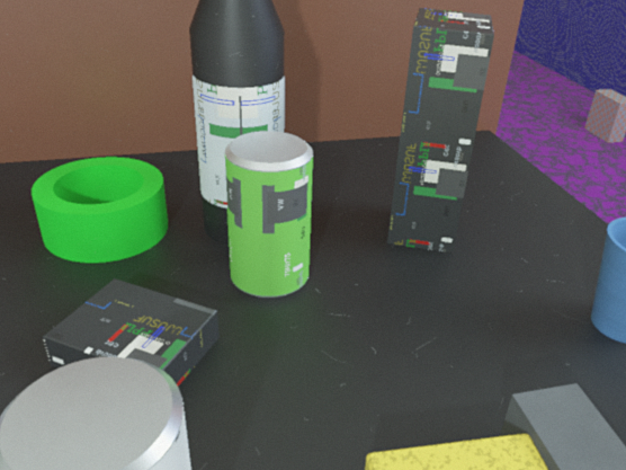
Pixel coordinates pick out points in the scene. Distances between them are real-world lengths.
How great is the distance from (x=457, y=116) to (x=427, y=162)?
4.9cm

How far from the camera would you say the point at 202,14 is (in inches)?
18.26

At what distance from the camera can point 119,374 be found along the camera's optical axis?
0.889 ft

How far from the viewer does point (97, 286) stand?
19.73 inches

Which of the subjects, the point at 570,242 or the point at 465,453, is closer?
the point at 465,453

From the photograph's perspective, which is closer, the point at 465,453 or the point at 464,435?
the point at 465,453

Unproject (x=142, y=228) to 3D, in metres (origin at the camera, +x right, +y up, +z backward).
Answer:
(-0.149, 0.006, -0.535)

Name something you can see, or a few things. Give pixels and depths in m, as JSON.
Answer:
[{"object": "block", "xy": [578, 448], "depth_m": 0.318}, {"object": "box", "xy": [135, 330], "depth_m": 0.417}]

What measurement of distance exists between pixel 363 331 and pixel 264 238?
4.15 inches

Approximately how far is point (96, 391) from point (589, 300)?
1.348ft

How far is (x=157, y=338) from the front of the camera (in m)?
0.411

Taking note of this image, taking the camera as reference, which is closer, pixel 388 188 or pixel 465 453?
pixel 465 453

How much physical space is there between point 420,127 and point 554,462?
287mm

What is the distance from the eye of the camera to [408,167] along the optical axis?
52.3 cm

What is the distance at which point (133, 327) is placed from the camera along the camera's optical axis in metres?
0.420

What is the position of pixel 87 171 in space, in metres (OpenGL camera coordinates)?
(-0.212, 0.059, -0.578)

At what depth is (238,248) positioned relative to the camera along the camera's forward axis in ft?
1.559

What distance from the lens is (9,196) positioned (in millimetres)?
620
